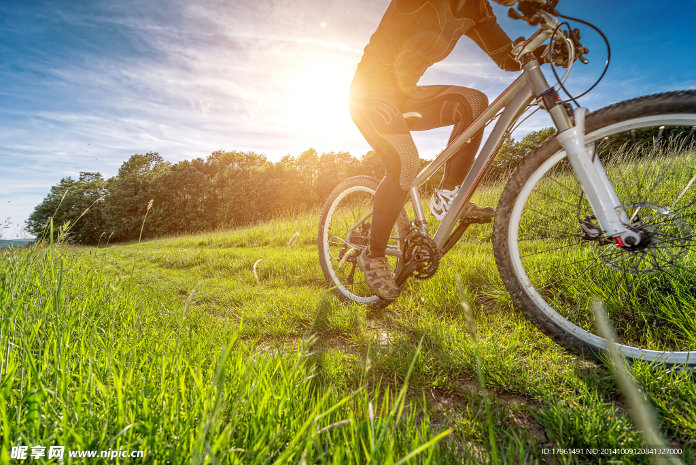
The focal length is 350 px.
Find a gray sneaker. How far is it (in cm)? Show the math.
Location: (378, 277)
Edges: (363, 251), (393, 299)
Size in pixels = sqrt((393 - 363)^2 + (299 - 251)^2) = 57 px
Real size ≈ 22.9 cm
Depth = focal length * real size / size in pixels = 350 * 22.9 / 57 = 140.6 cm
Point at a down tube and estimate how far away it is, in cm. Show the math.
Location: (483, 162)
Edges: (436, 243), (527, 83)
Size in pixels = sqrt((527 - 436)^2 + (243 - 83)^2) = 184 px
Real size ≈ 61.6 cm
Depth = focal length * real size / size in pixels = 350 * 61.6 / 184 = 117.2 cm
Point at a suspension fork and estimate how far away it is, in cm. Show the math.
Location: (584, 160)
Edges: (531, 61), (629, 245)
Size in pixels = sqrt((629 - 531)^2 + (245 - 61)^2) = 208 px
Real size ≈ 56.1 cm
Depth = focal length * real size / size in pixels = 350 * 56.1 / 208 = 94.4 cm
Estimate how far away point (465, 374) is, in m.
0.985
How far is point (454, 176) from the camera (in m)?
1.396
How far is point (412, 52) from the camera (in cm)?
129.4
